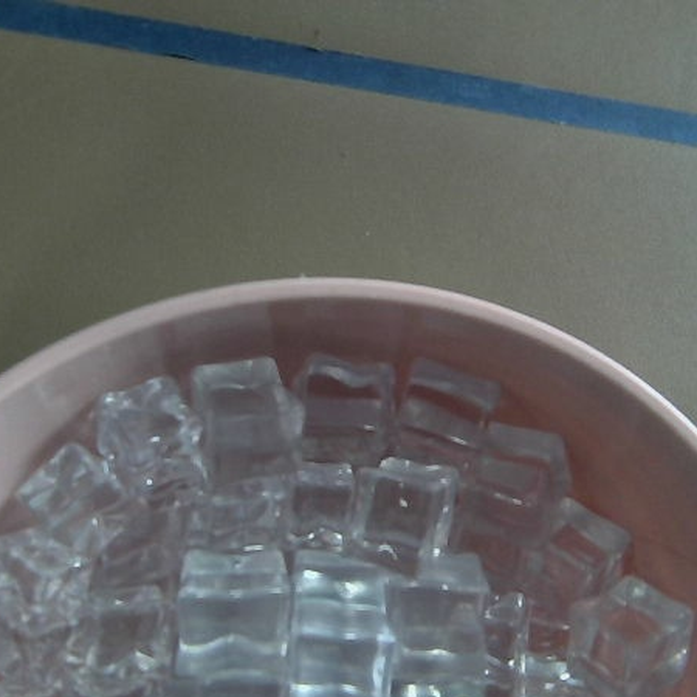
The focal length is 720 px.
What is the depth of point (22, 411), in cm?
13.5
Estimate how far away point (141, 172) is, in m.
0.217
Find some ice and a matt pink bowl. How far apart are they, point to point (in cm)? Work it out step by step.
Ice: at (629, 634), depth ≈ 17.9 cm
Matt pink bowl: at (646, 468), depth ≈ 15.7 cm
Difference in the image plane ≈ 4.5 cm
Depth difference = 17.9 − 15.7 = 2.2 cm
Distance = √(difference in the image plane² + depth difference²) = √(4.5² + 2.2²) = 5.0 cm
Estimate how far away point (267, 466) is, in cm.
17.3
